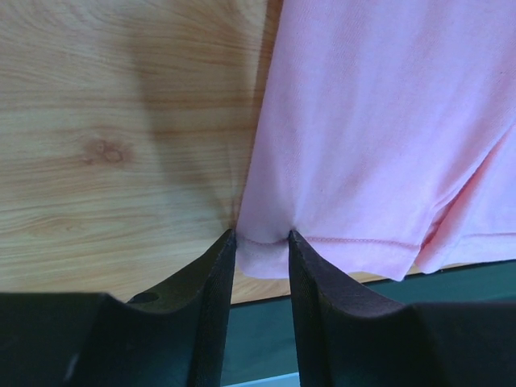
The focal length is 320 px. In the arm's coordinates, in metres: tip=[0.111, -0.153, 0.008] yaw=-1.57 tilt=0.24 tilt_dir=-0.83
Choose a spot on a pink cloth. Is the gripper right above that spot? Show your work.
Pink cloth: at (384, 153)
Where the gripper would land: (261, 239)
Gap right in the picture ≈ 0.052 m
Gap up in the picture ≈ 0.041 m
Picture right, in the arm's axes = (cos(yaw), sin(yaw)) = (cos(-1.57), sin(-1.57)) = (0.001, -1.000)
Picture up, in the arm's axes = (-sin(yaw), cos(yaw)) = (1.000, 0.001)
Move = gap right × picture right + gap up × picture up = 0.052 × (0.001, -1.000) + 0.041 × (1.000, 0.001) = (0.041, -0.052) m
Goal = tip + move = (0.111, -0.153) + (0.041, -0.052) = (0.152, -0.205) m
Distance to move = √(0.041² + (-0.052)²) = 0.066 m
Lined up (within 0.02 m)? 0.066 ≥ 0.02, so no
